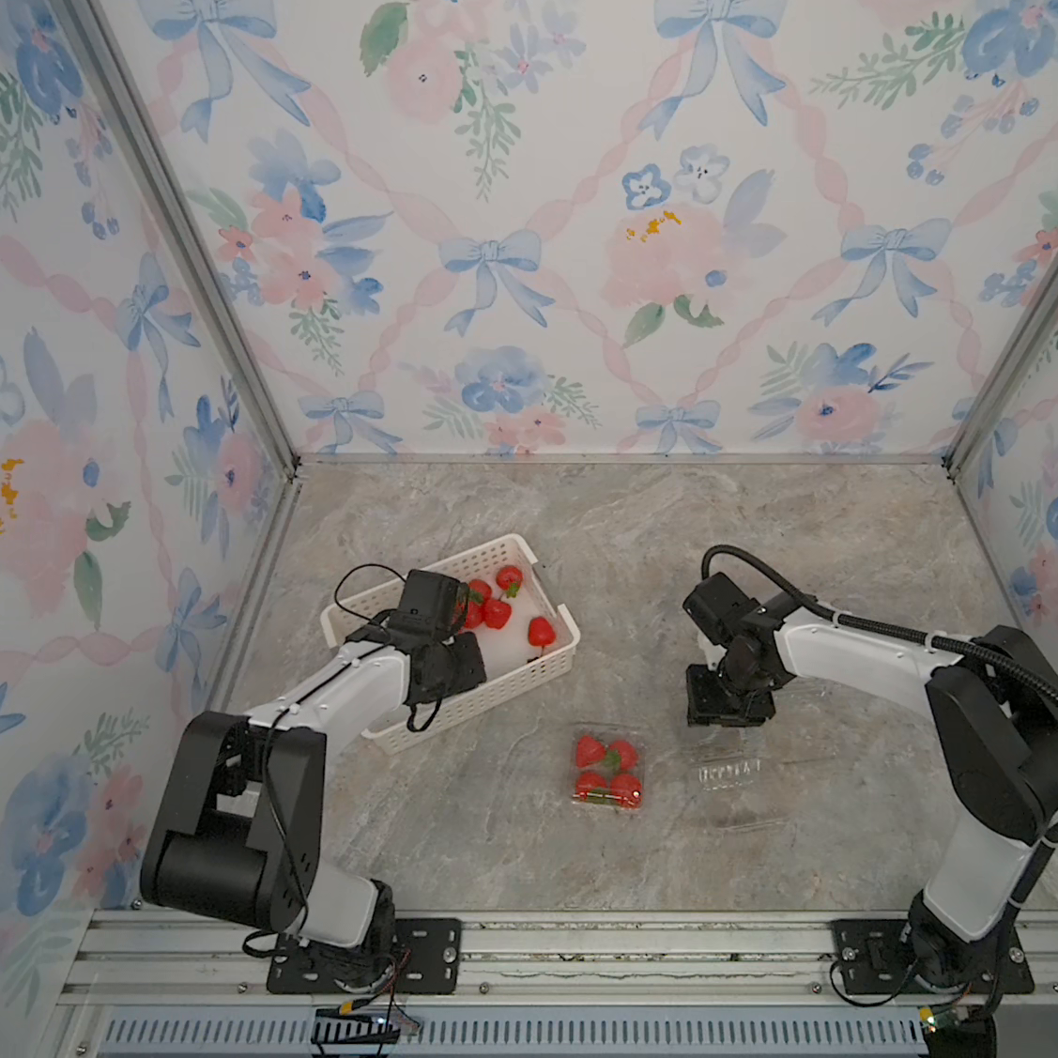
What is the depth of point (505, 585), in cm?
104.2
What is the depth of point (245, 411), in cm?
114.3
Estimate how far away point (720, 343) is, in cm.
109.6
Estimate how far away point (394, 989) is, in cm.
73.6
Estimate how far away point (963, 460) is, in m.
1.243
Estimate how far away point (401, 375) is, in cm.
113.4
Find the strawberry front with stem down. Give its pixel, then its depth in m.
(592, 786), 0.843 m
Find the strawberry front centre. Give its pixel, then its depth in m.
(626, 789), 0.838 m
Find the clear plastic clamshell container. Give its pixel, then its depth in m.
(609, 771), 0.871 m
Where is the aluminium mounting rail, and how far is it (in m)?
(507, 958), 0.772 m
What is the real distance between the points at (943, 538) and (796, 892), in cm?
61.9
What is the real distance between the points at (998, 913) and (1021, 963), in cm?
21.4
